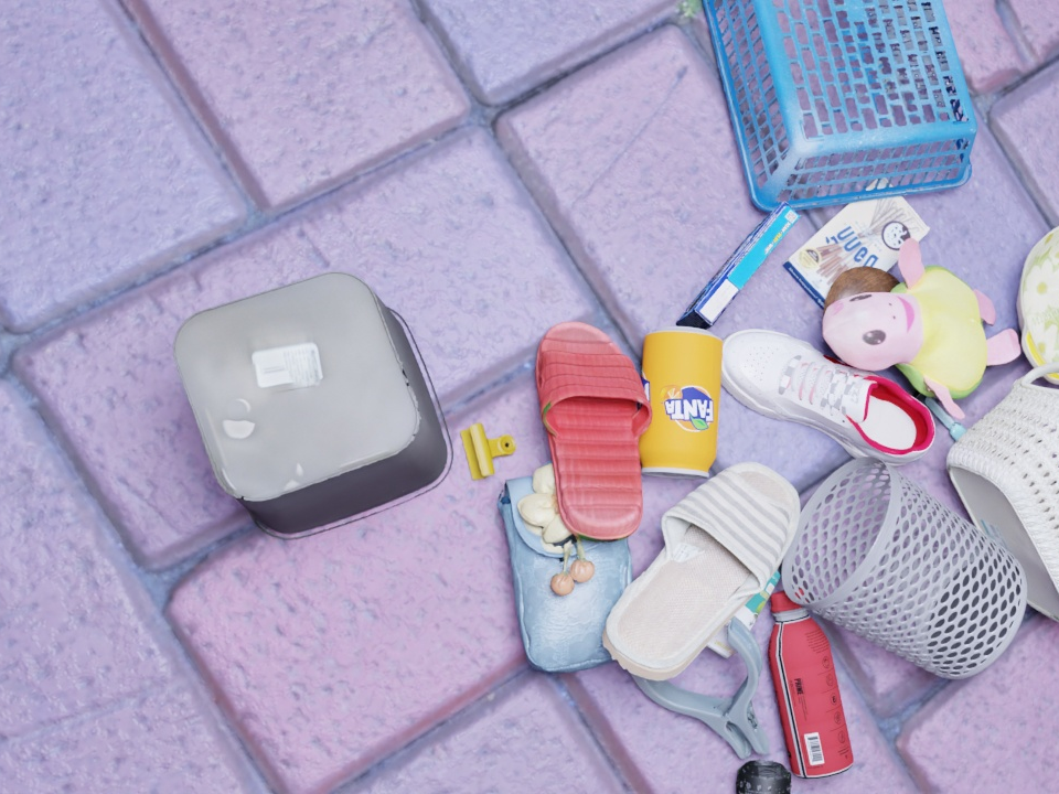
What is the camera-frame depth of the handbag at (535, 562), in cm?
93.4
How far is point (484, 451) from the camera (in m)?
0.95
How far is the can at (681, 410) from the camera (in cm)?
99.6
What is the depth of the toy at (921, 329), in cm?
102.0
